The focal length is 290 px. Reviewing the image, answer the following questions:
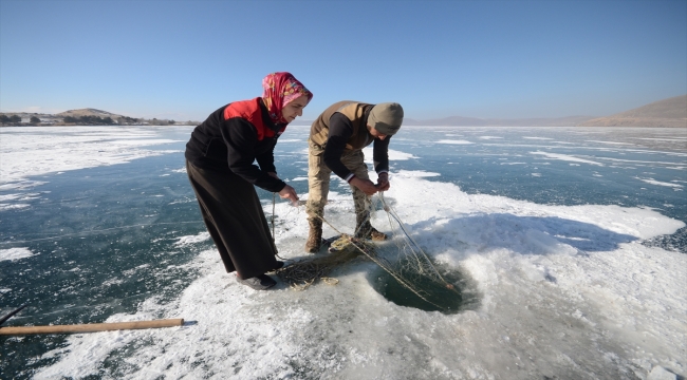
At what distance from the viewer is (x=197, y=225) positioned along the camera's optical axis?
3.85 m

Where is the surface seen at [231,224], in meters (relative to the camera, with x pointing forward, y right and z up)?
(2.28, -0.88, -0.27)

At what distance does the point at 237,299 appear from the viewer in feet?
7.52

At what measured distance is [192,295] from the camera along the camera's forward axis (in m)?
2.35

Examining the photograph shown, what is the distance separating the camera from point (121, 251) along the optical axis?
307 cm

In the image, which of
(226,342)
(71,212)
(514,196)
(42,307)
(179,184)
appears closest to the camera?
(226,342)

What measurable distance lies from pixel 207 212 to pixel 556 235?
3.78 m

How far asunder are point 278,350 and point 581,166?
9.94 metres

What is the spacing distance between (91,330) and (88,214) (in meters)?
3.05

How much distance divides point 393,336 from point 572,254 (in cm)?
219

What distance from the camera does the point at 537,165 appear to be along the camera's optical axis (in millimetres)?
8609

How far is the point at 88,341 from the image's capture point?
1.86m

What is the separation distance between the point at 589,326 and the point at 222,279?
283cm

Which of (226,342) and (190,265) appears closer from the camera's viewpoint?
(226,342)

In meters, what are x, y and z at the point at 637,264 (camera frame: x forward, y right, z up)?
(2.73, 2.78, -0.70)

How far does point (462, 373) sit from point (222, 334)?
1.50 metres

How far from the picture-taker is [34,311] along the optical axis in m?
2.14

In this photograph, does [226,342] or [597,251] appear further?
[597,251]

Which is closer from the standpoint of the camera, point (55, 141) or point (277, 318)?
point (277, 318)

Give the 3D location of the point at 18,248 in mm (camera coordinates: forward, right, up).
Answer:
(3088, -3467, -626)

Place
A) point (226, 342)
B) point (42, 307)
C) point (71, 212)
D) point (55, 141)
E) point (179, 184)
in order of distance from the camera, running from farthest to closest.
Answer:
point (55, 141)
point (179, 184)
point (71, 212)
point (42, 307)
point (226, 342)

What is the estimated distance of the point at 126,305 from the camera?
2223 millimetres

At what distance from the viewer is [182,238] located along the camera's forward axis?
11.3ft
